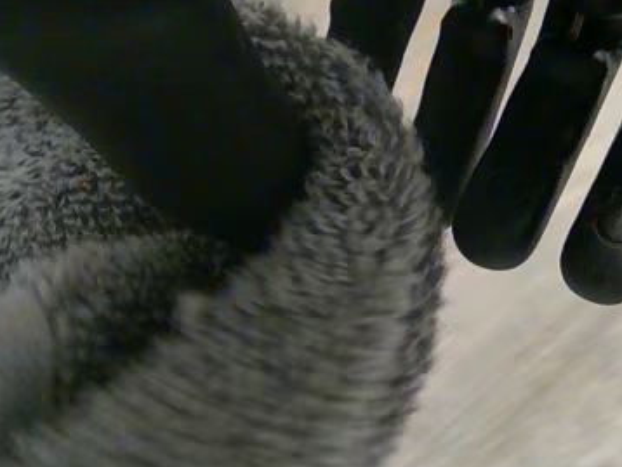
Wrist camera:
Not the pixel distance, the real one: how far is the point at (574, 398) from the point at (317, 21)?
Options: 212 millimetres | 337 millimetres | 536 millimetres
536 millimetres
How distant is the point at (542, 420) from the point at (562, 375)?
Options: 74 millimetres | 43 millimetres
43 millimetres
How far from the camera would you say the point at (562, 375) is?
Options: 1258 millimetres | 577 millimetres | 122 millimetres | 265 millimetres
577 millimetres
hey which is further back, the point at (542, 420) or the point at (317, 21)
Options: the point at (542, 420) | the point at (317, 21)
the point at (317, 21)
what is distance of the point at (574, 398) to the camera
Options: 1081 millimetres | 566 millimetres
566 millimetres
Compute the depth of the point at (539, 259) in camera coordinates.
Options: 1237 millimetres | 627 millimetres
627 millimetres
